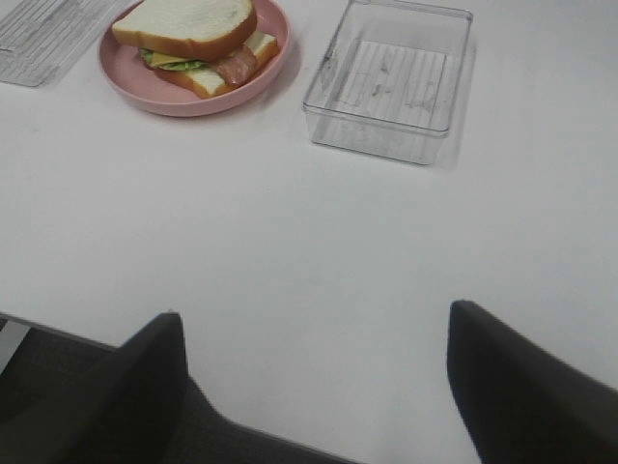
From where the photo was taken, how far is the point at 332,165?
44.6 centimetres

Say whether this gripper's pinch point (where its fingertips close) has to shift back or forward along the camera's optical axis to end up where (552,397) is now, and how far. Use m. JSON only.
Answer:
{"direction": "back", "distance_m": 0.044}

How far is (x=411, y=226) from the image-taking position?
40.6 centimetres

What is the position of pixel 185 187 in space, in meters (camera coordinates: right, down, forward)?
(-0.111, -0.025, 0.433)

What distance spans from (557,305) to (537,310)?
0.054 feet

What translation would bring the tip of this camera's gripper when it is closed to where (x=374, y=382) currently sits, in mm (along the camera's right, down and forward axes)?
(44, 84, 212)

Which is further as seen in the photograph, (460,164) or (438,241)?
(460,164)

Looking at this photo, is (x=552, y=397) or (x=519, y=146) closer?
(x=552, y=397)

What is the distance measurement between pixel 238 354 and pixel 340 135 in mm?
214

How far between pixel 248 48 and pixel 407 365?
0.350 metres

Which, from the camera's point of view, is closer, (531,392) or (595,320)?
(531,392)

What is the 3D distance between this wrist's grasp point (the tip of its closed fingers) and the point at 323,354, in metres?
0.234

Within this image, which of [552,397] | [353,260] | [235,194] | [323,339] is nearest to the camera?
[552,397]

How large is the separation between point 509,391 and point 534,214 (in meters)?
0.359

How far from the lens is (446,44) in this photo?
0.536 metres

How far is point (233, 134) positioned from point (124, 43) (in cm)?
15.8

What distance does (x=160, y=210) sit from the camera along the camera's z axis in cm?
41.8

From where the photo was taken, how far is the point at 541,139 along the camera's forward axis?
46.1 cm

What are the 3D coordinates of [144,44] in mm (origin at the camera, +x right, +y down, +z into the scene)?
(-167, -171, 491)

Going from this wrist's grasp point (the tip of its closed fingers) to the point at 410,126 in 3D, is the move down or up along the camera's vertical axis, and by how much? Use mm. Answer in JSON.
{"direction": "up", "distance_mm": 107}

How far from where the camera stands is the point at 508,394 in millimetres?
90

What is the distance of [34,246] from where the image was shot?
15.76 inches

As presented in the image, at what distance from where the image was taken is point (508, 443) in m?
0.091

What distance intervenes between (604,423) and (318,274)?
1.035 feet

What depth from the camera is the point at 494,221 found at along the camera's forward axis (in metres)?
0.408

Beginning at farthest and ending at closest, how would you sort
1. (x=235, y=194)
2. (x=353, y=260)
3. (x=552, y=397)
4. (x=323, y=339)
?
(x=235, y=194) → (x=353, y=260) → (x=323, y=339) → (x=552, y=397)

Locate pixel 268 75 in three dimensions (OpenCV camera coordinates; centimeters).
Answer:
(-4.1, -13.9, 48.4)
